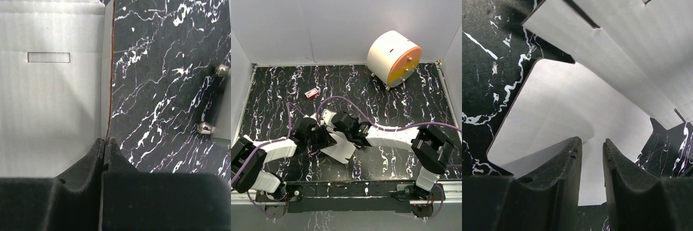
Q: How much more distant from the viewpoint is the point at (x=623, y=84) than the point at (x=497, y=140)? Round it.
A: 0.03 m
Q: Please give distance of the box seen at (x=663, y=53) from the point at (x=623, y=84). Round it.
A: 0.04 m
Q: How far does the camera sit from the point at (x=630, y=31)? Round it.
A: 0.11 m
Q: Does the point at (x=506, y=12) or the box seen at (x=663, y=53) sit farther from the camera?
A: the box seen at (x=663, y=53)
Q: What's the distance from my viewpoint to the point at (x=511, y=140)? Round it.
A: 0.12 m
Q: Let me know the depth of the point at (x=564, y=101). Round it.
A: 0.14 m
